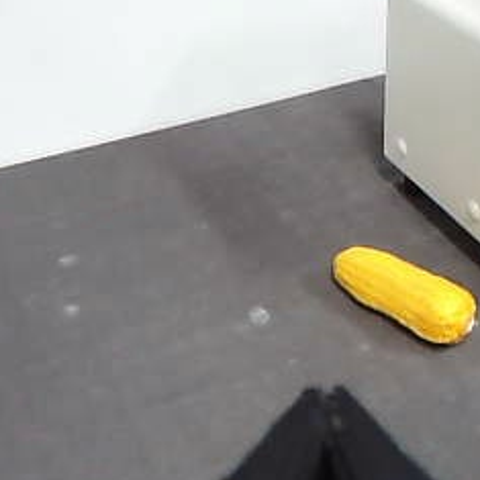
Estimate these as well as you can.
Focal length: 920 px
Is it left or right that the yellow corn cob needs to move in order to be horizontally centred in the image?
Left.

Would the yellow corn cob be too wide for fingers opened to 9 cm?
Nope.

